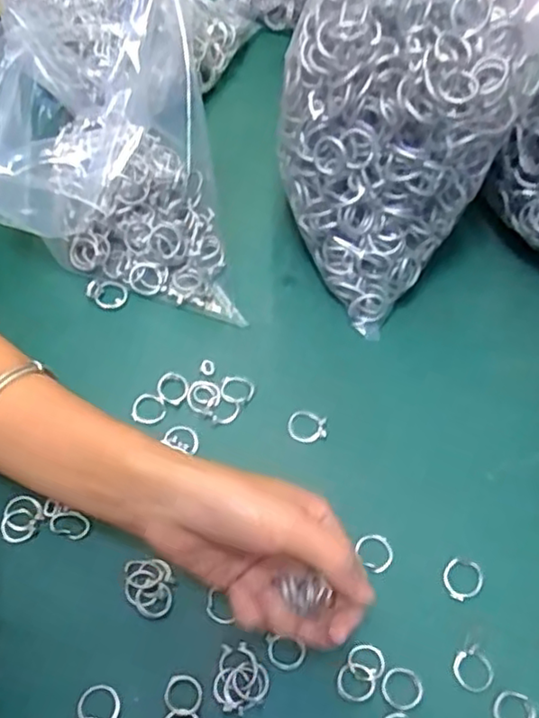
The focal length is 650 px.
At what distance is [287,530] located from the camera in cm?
27.8

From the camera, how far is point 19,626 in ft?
1.067

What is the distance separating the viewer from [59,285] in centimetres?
45.7

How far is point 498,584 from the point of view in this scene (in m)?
0.366

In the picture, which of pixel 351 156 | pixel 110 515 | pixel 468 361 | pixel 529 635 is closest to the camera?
pixel 110 515

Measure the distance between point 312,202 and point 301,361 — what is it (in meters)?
0.103

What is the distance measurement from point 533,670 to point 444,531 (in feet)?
0.287

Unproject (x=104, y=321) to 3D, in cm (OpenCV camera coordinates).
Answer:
(-11.3, -2.4, 44.3)

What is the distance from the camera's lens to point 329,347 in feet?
1.481

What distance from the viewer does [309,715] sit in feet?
1.036

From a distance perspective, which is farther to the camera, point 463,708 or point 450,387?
point 450,387

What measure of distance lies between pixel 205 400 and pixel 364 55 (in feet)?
0.703

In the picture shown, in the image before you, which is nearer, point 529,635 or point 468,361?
point 529,635

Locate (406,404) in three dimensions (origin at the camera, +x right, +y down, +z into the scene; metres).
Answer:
(0.088, 0.031, 0.426)

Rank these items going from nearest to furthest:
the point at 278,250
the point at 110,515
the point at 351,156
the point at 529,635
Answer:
1. the point at 110,515
2. the point at 529,635
3. the point at 351,156
4. the point at 278,250

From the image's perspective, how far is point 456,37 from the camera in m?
0.402

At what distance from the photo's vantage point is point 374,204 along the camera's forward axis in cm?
42.3

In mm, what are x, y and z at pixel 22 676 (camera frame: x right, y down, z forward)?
(-130, 166, 311)

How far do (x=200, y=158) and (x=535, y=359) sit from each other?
273 mm

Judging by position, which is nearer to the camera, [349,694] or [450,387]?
[349,694]

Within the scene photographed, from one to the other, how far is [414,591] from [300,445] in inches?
4.36

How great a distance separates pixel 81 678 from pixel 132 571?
6.2 cm

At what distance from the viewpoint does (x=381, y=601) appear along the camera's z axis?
1.166ft
